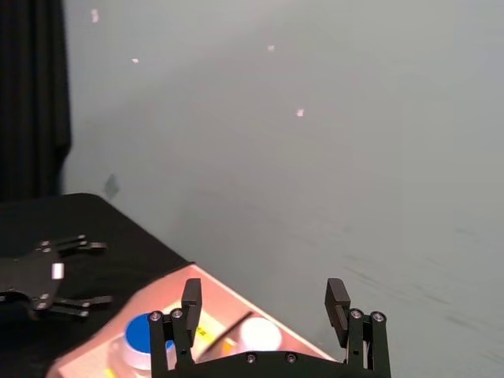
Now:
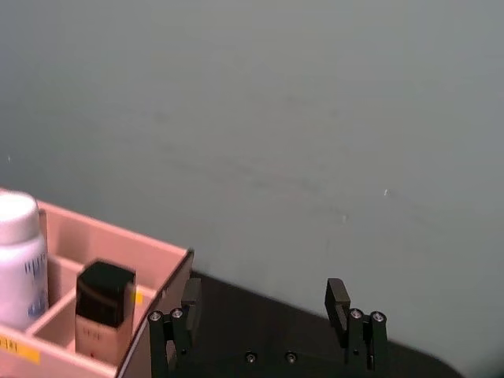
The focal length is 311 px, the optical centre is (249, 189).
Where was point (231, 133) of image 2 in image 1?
[424, 259]
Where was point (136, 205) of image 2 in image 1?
[305, 300]
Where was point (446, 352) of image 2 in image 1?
out of view
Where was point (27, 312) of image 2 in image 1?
out of view
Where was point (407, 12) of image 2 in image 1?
out of view
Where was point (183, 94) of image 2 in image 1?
[376, 213]
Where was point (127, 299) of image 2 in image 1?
out of view
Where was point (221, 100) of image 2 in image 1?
[418, 226]
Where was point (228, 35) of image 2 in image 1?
[438, 168]
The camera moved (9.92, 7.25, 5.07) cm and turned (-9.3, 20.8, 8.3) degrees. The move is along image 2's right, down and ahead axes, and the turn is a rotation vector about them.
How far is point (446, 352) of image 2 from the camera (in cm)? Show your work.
Same point in image 1: out of view, so can't triangulate
Depth by eye ≈ 45.1 cm
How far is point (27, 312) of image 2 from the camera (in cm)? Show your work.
Same point in image 1: out of view, so can't triangulate
Depth by eye ≈ 24.3 cm
